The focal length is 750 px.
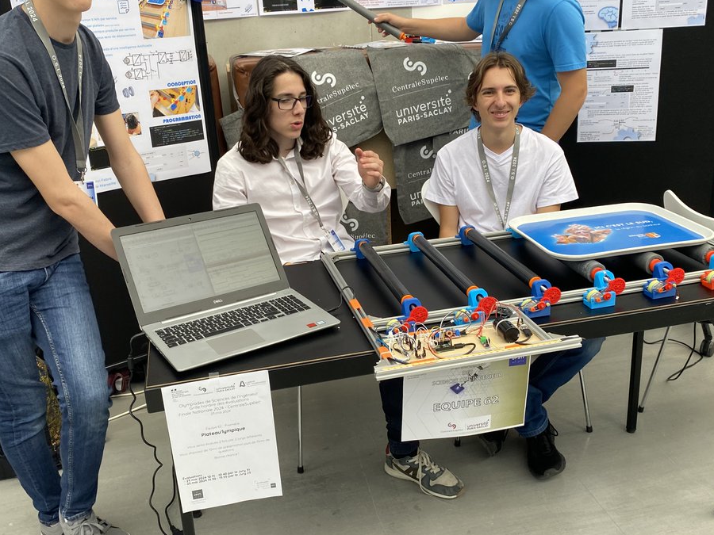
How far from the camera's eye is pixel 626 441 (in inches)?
95.6

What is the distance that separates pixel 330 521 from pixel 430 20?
7.11 ft

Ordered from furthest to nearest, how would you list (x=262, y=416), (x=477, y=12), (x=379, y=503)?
(x=477, y=12) > (x=379, y=503) > (x=262, y=416)

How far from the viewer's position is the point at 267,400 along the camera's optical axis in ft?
5.00

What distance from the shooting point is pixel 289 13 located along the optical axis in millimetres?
3600

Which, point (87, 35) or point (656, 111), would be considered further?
point (656, 111)

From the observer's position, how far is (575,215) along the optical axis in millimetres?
2107

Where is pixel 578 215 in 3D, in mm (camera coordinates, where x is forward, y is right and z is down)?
(2113, 626, -148)

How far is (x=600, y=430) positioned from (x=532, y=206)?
31.0 inches

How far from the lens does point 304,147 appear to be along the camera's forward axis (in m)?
2.43

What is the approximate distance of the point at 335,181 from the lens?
2.50 meters

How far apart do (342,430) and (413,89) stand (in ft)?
5.08

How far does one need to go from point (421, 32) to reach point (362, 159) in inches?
48.5

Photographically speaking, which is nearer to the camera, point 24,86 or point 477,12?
point 24,86

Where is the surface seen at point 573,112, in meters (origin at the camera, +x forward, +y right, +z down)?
(2.69, 0.78, -0.55)

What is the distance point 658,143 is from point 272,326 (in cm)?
236

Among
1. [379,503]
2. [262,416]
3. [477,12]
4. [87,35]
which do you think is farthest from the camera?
[477,12]

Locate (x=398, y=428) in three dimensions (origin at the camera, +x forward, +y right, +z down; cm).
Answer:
(211, 12, 46)

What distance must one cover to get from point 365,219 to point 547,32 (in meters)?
1.15

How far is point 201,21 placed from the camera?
277 centimetres

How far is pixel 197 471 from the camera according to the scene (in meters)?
1.54

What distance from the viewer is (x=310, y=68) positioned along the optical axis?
124 inches

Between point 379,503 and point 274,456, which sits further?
point 379,503
